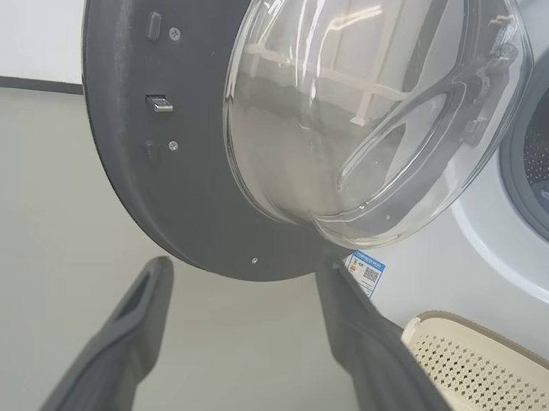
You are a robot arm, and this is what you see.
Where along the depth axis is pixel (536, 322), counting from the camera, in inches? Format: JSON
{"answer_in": 20.6}

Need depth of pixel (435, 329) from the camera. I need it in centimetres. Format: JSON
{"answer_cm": 57.1}

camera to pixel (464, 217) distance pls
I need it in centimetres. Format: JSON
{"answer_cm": 54.1}

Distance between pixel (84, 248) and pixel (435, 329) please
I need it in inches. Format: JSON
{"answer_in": 24.9}

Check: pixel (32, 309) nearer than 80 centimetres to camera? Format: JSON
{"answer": true}

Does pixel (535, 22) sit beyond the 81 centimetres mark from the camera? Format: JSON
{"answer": false}

